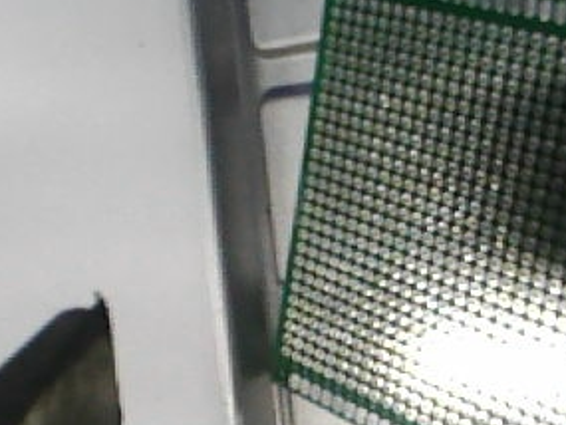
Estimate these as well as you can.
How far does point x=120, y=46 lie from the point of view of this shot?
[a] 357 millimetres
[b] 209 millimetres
[b]

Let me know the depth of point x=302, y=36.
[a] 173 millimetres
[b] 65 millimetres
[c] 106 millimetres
[a]

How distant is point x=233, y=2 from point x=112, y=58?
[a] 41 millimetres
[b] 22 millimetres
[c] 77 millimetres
[a]

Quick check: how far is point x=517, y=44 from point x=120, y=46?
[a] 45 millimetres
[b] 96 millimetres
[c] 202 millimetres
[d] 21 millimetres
[b]

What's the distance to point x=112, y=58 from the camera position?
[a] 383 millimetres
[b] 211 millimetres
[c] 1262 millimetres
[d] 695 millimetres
[b]

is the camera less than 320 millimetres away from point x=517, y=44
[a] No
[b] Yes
[b]

